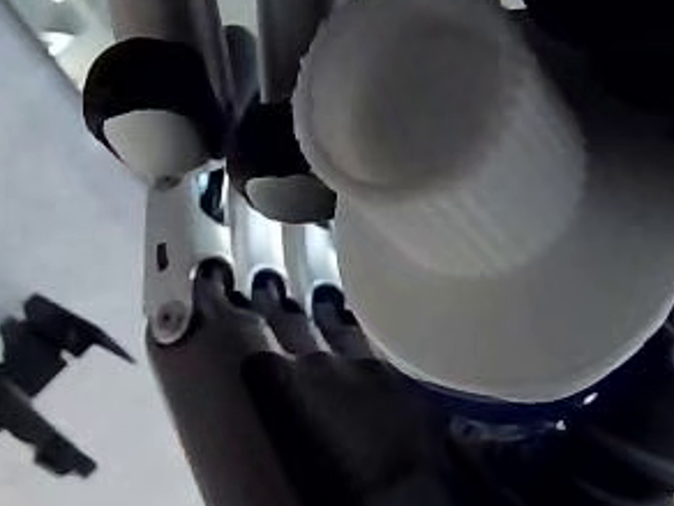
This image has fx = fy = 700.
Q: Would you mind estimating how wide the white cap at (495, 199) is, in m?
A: About 0.05 metres, judging by the image.
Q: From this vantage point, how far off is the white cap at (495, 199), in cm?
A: The depth is 8 centimetres.
